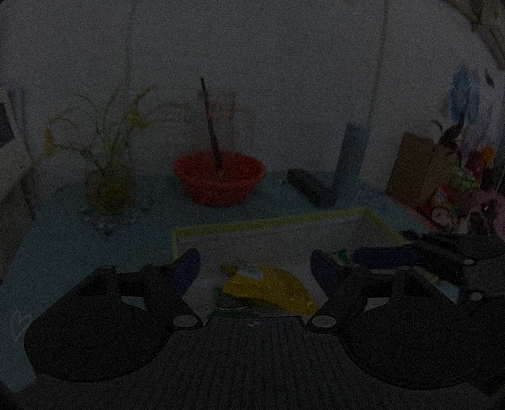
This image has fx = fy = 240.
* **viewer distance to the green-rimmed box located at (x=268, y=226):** 11 inches
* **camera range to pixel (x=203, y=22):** 15 inches
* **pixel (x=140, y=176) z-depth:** 20 inches
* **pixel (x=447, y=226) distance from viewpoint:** 24 inches
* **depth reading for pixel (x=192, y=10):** 14 inches
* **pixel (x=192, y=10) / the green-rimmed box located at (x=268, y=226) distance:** 18 inches
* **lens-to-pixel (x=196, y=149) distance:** 18 inches
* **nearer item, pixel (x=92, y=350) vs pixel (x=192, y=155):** pixel (x=92, y=350)
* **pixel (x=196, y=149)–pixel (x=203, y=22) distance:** 11 inches
